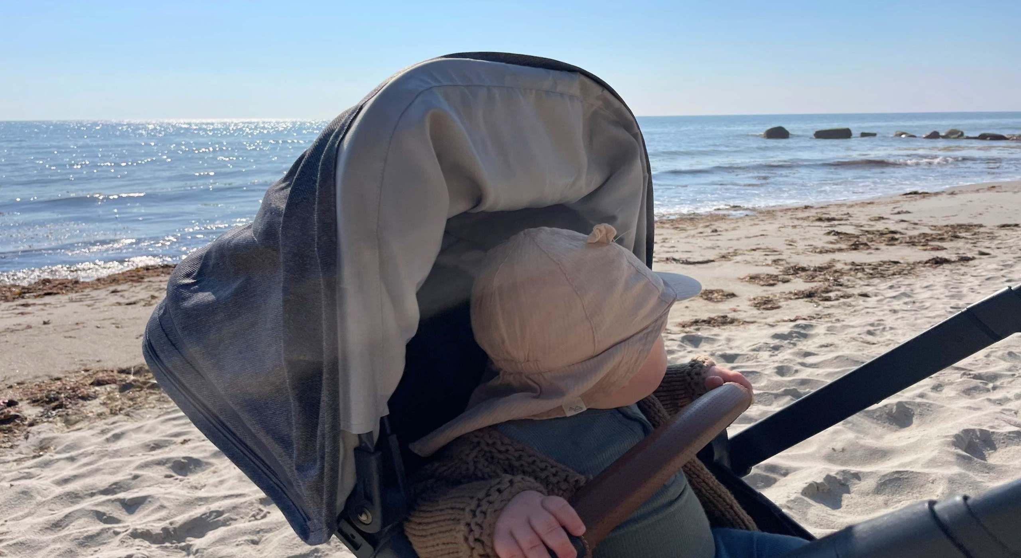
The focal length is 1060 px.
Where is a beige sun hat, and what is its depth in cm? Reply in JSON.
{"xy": [560, 325], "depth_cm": 81.6}
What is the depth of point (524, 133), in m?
0.827
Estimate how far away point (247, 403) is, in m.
0.776
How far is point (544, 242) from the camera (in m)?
0.840
